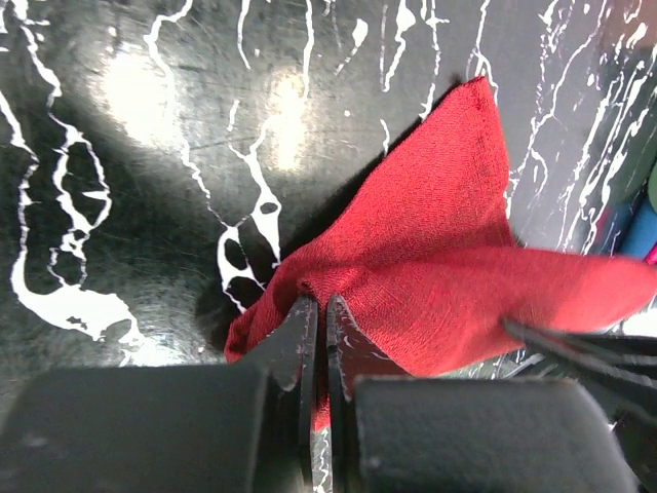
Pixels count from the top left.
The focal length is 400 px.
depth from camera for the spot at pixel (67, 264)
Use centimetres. Close to 10.7 centimetres.
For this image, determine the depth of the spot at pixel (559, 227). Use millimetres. 310 millimetres from the camera.
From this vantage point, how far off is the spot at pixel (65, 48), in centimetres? I'd estimate 8.8 centimetres.
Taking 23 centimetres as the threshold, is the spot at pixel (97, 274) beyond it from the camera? Nope
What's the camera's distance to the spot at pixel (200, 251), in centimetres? That's 13.0 centimetres.
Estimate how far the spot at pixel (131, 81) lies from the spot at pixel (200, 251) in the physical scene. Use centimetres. Roughly 5.3 centimetres in a straight line.
